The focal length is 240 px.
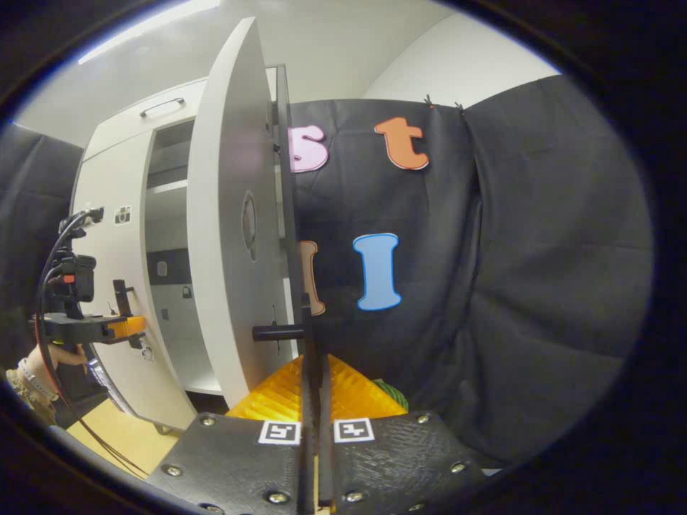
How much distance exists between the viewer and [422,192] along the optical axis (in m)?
0.668

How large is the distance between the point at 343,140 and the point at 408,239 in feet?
1.384

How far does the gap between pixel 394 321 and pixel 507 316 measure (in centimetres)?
37.2

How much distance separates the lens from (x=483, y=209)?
2.072 ft

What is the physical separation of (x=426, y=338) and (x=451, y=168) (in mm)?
648

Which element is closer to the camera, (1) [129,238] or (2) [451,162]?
(1) [129,238]

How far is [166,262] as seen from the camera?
0.515m

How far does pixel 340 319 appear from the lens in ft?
2.327

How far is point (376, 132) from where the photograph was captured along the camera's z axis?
665 millimetres

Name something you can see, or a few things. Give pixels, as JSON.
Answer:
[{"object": "thin black handle", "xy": [305, 336]}]

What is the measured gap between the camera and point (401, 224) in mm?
680

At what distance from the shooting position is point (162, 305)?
514 millimetres

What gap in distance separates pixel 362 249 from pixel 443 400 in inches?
33.94

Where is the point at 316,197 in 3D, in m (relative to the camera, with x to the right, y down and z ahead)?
(-0.079, -0.211, 0.680)

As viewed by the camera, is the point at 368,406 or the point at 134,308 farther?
the point at 134,308

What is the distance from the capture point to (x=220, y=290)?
3.49 inches

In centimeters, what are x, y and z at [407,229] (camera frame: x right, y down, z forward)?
(19.7, -9.7, 68.0)
